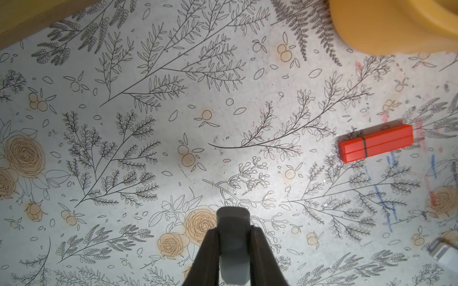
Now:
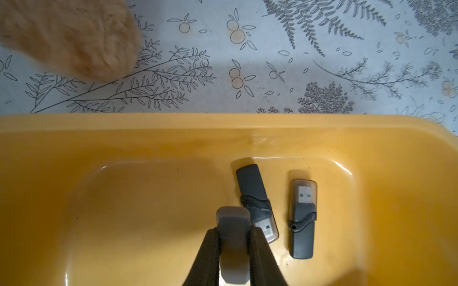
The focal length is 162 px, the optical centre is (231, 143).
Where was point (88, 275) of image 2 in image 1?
out of view
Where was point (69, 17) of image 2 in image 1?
out of view
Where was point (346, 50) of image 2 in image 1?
out of view
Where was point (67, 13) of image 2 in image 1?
out of view
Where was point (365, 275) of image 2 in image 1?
out of view
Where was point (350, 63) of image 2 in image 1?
out of view
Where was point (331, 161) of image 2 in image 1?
out of view
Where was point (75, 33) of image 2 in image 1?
out of view
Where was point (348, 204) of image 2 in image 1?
out of view
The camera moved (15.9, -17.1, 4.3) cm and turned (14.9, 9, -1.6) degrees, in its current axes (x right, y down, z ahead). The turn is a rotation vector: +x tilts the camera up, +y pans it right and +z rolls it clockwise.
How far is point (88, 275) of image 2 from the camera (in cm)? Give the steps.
Same point in image 1: out of view, so can't triangulate
Depth ~ 10.6 cm
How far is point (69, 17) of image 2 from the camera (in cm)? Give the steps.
Same point in image 1: out of view, so can't triangulate
Depth ~ 7.0 cm
